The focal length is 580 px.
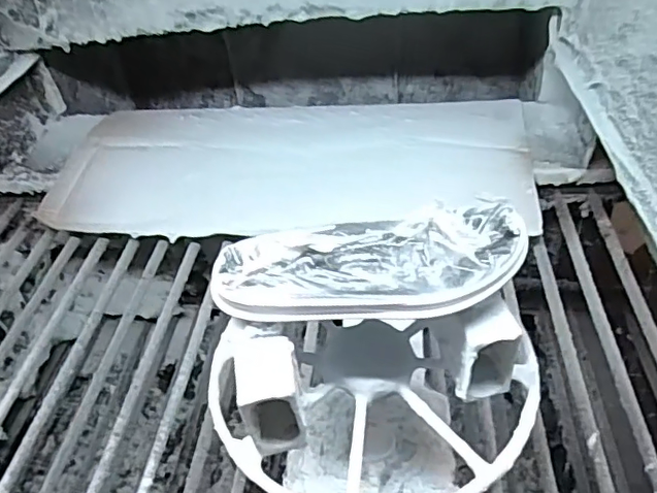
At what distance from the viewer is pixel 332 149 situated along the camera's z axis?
1.195 metres

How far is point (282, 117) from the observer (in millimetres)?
1387

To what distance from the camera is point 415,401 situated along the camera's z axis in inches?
19.07

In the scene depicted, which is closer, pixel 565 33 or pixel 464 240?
pixel 464 240

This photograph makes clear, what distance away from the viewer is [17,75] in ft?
4.588

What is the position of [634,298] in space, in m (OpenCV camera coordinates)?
(0.510, 0.087, 0.962)

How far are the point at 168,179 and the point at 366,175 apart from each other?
0.435 meters

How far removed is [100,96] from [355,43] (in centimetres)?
81.7

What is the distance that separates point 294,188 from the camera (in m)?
1.120

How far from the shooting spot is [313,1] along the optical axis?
1259 millimetres

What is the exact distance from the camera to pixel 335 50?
1.797 m

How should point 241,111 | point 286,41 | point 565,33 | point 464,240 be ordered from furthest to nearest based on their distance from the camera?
point 286,41 → point 241,111 → point 565,33 → point 464,240

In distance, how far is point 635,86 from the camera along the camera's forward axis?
899 millimetres

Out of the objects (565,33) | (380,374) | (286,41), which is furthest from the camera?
(286,41)

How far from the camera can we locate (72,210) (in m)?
1.231

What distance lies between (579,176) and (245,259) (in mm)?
910

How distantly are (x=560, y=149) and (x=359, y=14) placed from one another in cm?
51.6

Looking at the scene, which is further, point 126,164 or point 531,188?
point 126,164

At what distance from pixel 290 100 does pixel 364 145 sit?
80.4 cm

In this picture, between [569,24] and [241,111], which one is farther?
[241,111]

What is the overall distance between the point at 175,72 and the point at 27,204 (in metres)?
0.741

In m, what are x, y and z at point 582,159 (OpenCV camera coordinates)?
(0.507, -0.174, 1.155)

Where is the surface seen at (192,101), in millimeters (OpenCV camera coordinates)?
(-460, -490, 1957)
